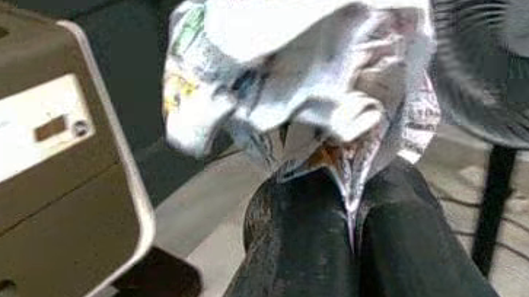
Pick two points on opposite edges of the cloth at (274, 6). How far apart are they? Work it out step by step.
Actual size: about 3.2 cm
Endpoints: (181, 6), (427, 6)
Apparent size = 427 - 181 = 246 px
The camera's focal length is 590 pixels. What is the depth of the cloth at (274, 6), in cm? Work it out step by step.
Distance from the camera = focal length * actual size / apparent size = 590 * 3.2 / 246 = 7.7 cm
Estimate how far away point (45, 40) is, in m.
0.41
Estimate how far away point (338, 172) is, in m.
0.08
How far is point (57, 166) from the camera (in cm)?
41.2
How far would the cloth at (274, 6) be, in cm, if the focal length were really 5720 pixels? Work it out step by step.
Distance from the camera = focal length * actual size / apparent size = 5720 * 3.2 / 246 = 74.4 cm
